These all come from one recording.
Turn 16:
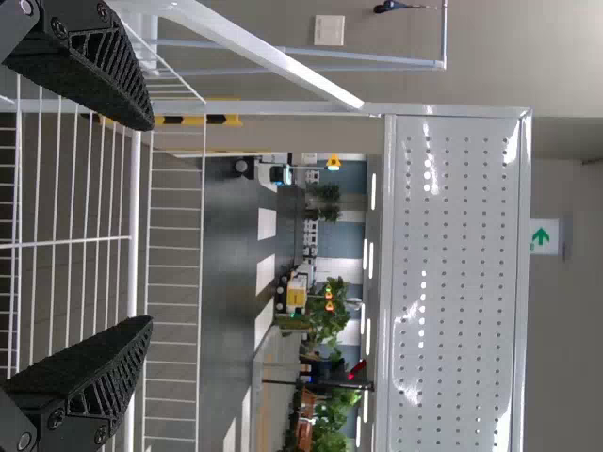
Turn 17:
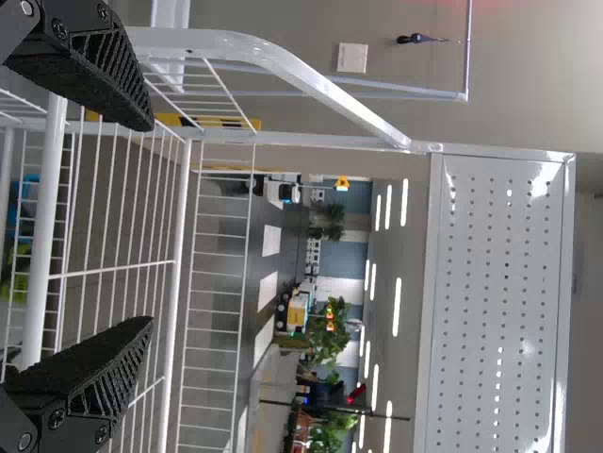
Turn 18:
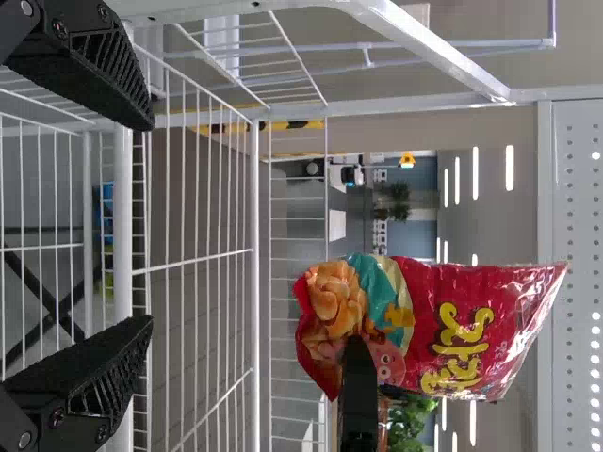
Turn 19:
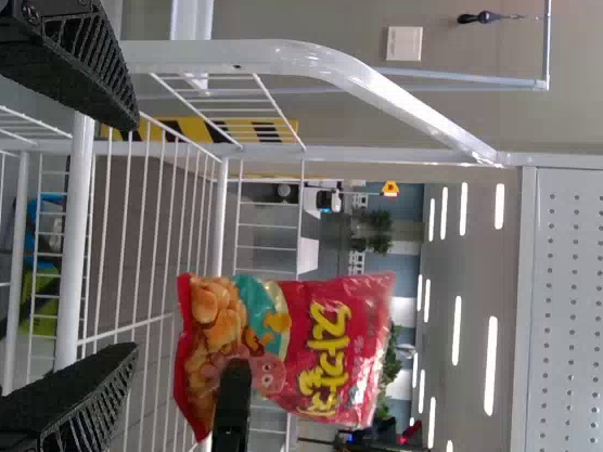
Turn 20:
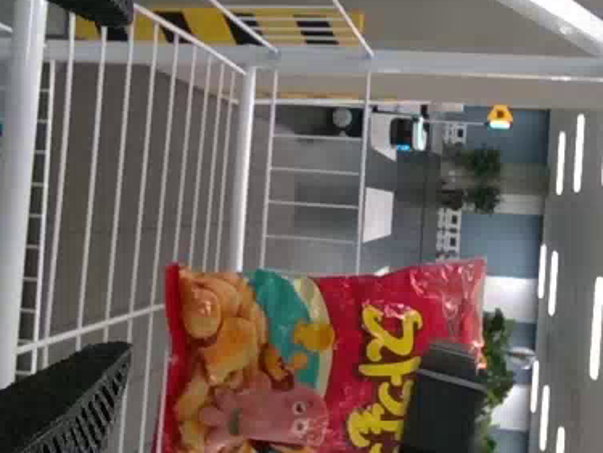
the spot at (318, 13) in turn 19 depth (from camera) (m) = 1.570
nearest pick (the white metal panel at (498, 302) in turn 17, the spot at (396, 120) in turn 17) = white metal panel at (498, 302) in turn 17
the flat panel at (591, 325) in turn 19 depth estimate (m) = 0.442
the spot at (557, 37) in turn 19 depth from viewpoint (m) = 1.404
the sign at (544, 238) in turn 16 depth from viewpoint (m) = 2.323
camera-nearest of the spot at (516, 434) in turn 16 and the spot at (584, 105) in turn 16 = spot at (516, 434) in turn 16
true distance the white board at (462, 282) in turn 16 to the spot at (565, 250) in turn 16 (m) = 2.307
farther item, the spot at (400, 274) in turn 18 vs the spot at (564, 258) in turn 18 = spot at (564, 258) in turn 18
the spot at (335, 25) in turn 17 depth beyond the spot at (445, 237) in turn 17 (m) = 1.055
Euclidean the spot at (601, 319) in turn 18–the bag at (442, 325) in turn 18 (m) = 0.244
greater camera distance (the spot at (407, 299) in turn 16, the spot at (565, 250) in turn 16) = spot at (565, 250) in turn 16
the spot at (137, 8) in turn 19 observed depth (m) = 1.691
